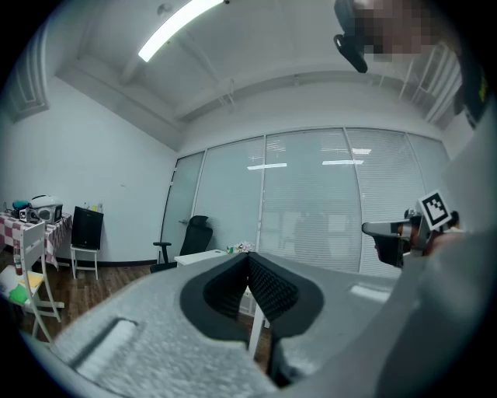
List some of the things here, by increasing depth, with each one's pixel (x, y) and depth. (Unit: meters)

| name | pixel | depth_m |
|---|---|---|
| white flower bouquet | [243, 246] | 1.046 |
| black office chair | [198, 235] | 1.452 |

